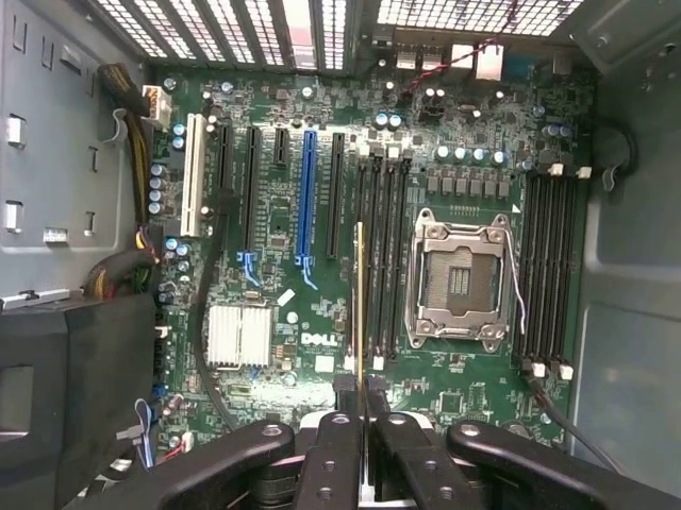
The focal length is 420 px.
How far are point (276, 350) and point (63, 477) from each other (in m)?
0.147

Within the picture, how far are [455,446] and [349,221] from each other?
0.738 ft

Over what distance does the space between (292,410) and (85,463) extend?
0.453 ft

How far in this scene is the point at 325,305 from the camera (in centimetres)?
31.3

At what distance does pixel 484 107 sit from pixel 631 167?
10.6cm

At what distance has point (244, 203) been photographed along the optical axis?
0.996 feet

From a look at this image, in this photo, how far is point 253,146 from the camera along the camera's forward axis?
11.78 inches

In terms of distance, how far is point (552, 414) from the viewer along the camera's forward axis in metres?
0.279

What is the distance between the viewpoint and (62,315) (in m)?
0.194

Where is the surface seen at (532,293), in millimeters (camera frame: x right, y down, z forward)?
(143, 25, 310)

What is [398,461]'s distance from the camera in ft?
0.292

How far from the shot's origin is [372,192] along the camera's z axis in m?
0.309

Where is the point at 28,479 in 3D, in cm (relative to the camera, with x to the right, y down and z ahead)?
(-14.0, 9.9, 18.6)

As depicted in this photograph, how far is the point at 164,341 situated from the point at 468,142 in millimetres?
270

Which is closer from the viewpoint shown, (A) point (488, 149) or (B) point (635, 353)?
(B) point (635, 353)

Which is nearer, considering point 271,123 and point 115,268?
point 115,268

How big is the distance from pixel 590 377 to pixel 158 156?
0.355 meters

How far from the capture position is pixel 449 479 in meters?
0.079

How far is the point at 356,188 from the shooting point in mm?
309

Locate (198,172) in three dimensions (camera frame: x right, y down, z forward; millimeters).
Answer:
(-100, -62, 296)

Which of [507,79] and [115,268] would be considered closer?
[115,268]
